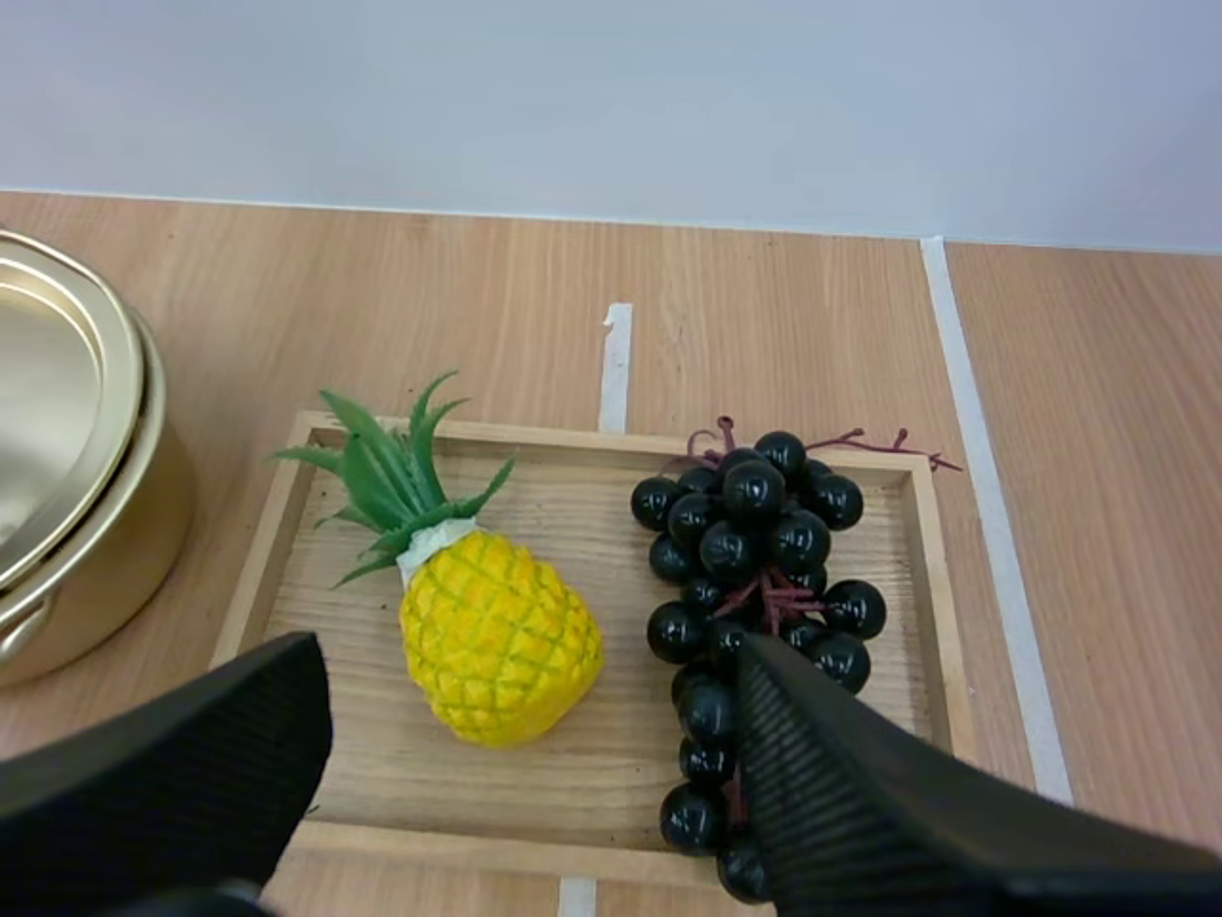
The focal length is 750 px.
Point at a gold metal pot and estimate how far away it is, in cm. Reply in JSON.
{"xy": [121, 516], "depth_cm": 23.6}
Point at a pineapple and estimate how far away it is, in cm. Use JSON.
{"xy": [503, 644], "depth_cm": 21.6}
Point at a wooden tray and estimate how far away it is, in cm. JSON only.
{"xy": [566, 803], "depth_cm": 24.7}
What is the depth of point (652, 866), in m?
0.225
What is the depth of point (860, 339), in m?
0.360
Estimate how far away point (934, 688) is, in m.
0.262
